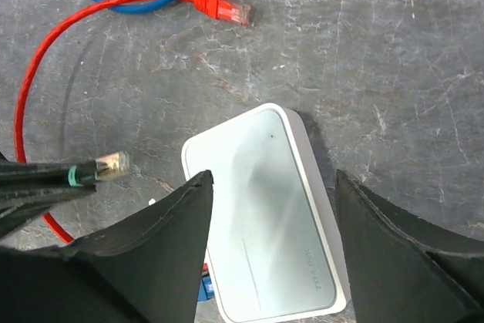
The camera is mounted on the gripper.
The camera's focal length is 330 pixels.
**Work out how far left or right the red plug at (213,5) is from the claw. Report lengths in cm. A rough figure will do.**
4 centimeters left

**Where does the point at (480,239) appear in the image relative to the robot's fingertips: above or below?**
below

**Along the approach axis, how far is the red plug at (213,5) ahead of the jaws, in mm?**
about 108 millimeters

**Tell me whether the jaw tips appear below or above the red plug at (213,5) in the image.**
below

